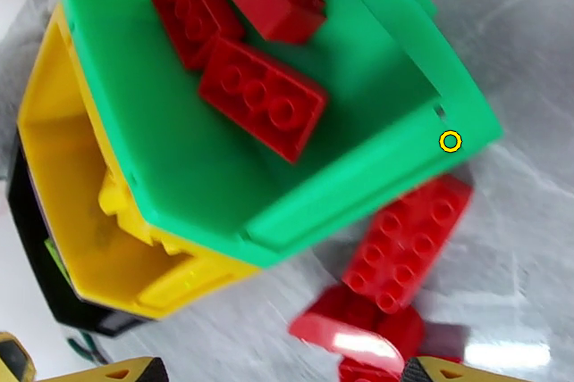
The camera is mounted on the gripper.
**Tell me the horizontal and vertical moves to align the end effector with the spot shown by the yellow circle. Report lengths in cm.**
right by 5.3 centimeters; up by 4.7 centimeters

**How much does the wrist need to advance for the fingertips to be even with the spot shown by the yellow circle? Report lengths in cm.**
around 5.1 centimeters

